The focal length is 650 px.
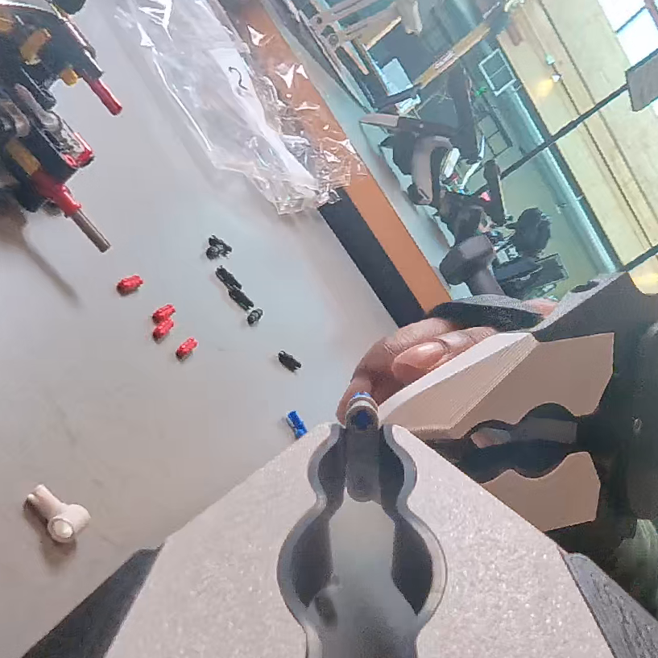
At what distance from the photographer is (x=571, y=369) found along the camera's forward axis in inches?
7.68

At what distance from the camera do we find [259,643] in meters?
0.074

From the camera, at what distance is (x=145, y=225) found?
34.2 cm

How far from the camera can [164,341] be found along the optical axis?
0.928 ft

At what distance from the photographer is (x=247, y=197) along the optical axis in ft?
1.741

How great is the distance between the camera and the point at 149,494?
0.208 meters

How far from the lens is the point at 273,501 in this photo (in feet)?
0.337
